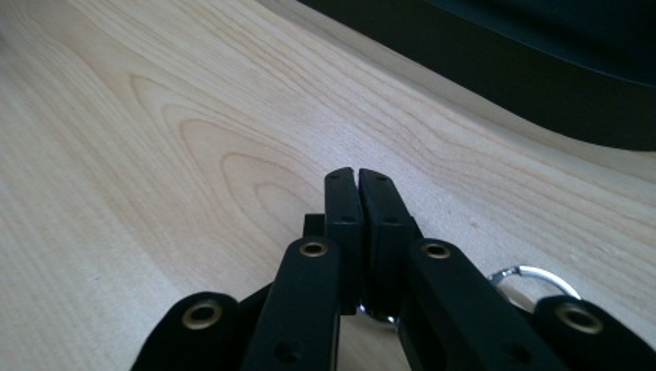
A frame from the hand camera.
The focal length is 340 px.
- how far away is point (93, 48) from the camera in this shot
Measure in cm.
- It's about 18.2 centimetres away.
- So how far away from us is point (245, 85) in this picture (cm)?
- It's 15.9 centimetres away.
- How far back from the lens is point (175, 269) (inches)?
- Approximately 4.7 inches.
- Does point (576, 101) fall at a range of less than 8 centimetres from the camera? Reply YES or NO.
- NO
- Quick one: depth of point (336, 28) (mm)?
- Somewhere near 172 millimetres.
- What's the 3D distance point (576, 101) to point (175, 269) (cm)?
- Estimated: 15.3 centimetres.
